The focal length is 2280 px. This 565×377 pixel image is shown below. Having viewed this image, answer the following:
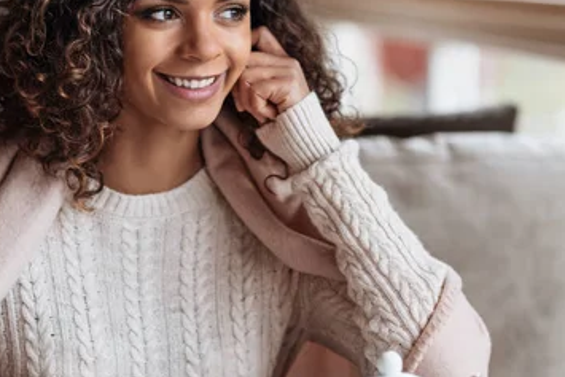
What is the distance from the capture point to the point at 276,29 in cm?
287

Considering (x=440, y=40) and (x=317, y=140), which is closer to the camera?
(x=317, y=140)

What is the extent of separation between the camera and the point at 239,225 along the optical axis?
2828mm

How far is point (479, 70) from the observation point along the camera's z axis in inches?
234

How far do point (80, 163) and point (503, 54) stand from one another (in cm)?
314

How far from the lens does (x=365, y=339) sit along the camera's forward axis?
2704 mm

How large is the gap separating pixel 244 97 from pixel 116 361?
354 mm

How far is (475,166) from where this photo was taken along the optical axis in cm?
348

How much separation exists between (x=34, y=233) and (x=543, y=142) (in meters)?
1.20

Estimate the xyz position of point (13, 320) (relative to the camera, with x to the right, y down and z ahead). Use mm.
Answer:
(-315, 155, 2679)

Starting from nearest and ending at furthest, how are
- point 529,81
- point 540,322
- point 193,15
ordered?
point 193,15 < point 540,322 < point 529,81

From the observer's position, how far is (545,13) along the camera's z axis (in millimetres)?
4667

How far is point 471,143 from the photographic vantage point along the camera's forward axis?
351 centimetres

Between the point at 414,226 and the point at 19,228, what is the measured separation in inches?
37.9

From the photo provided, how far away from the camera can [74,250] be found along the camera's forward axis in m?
2.71

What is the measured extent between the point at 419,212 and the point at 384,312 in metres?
0.78

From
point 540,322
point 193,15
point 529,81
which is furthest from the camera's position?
point 529,81

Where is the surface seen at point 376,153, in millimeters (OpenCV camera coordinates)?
(142, -53, 3444)

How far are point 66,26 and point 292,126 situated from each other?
12.0 inches

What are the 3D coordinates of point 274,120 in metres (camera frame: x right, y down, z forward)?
(-0.01, -0.08, 2.75)

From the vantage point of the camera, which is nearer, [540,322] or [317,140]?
[317,140]

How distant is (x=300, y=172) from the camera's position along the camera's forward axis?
2745 millimetres

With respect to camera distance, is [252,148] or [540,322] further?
[540,322]
